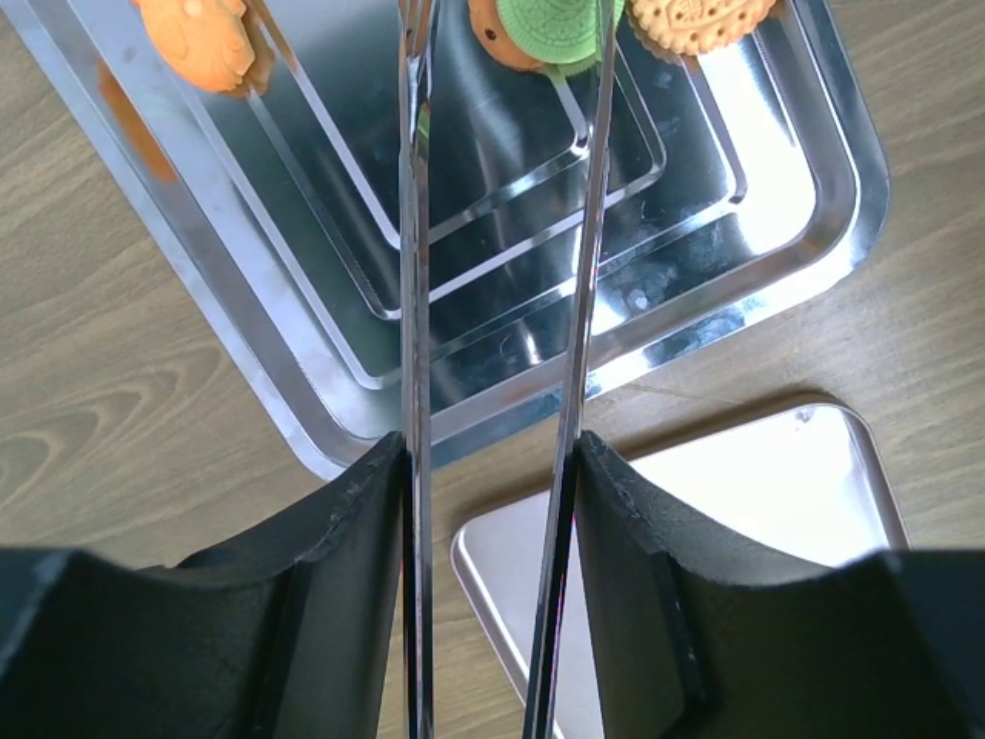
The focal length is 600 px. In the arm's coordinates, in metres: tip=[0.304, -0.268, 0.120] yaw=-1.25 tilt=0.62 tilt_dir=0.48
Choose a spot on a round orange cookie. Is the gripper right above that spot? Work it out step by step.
Round orange cookie: at (200, 34)
Spot straight below the gripper: (524, 346)
Gap right in the picture ≈ -0.116 m
Gap up in the picture ≈ 0.120 m
Picture right, in the arm's axes = (cos(yaw), sin(yaw)) = (cos(-1.25), sin(-1.25)) = (0.315, -0.949)
Picture up, in the arm's axes = (-sin(yaw), cos(yaw)) = (0.949, 0.315)
Move = gap right × picture right + gap up × picture up = -0.116 × (0.315, -0.949) + 0.120 × (0.949, 0.315) = (0.077, 0.148) m
New position = tip + move = (0.304, -0.268) + (0.077, 0.148) = (0.381, -0.120) m
Distance to move = √(0.077² + 0.148²) = 0.167 m
Lined up (within 0.02 m)? 0.167 ≥ 0.02, so no
